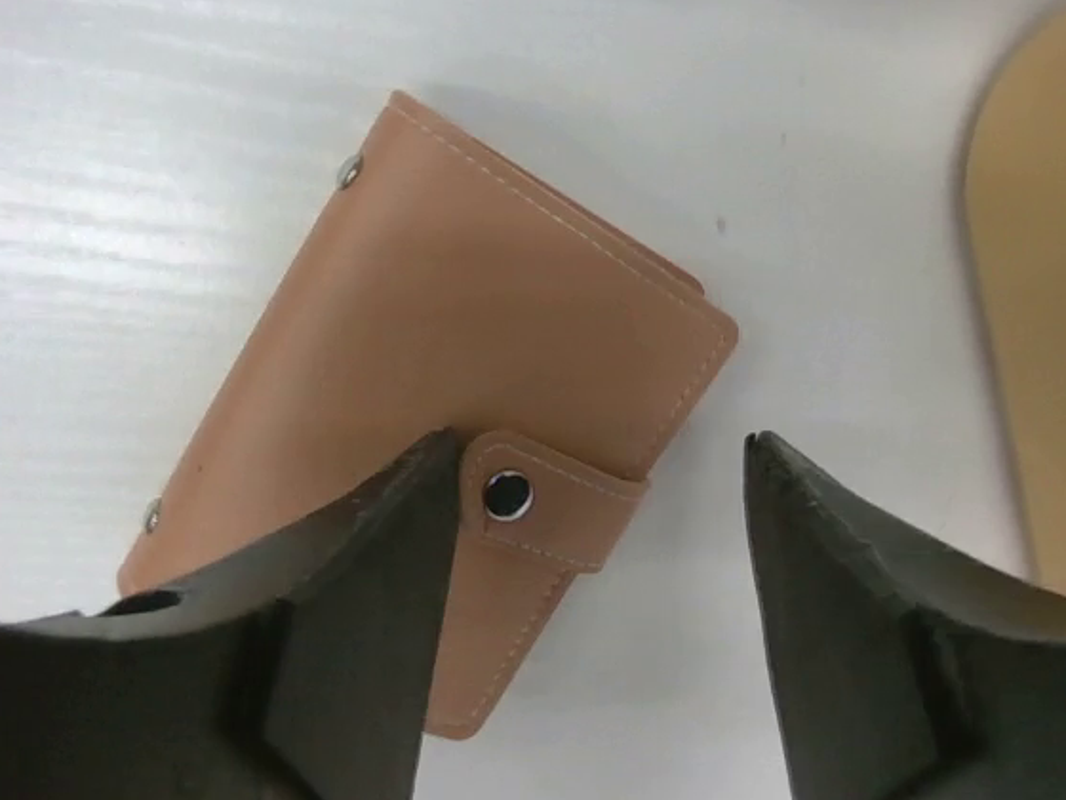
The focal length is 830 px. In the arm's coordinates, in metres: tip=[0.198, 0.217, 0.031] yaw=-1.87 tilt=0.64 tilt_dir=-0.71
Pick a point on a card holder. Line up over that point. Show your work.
Card holder: pixel (473, 313)
Going straight down, the gripper lands at: (593, 438)
Error right in the picture ≈ -0.020 m
Error up in the picture ≈ 0.025 m
Picture right, in the arm's axes = (cos(yaw), sin(yaw)) = (cos(-1.87), sin(-1.87)) = (-0.295, -0.956)
Picture up, in the arm's axes = (-sin(yaw), cos(yaw)) = (0.956, -0.295)
Move = error right * picture right + error up * picture up = -0.020 * (-0.295, -0.956) + 0.025 * (0.956, -0.295) = (0.030, 0.012) m
New position = tip + move = (0.198, 0.217) + (0.030, 0.012) = (0.228, 0.229) m
Distance to move = sqrt(0.030^2 + 0.012^2) = 0.032 m
Lined up before the move (within 0.02 m)? 0.032 >= 0.02, so no
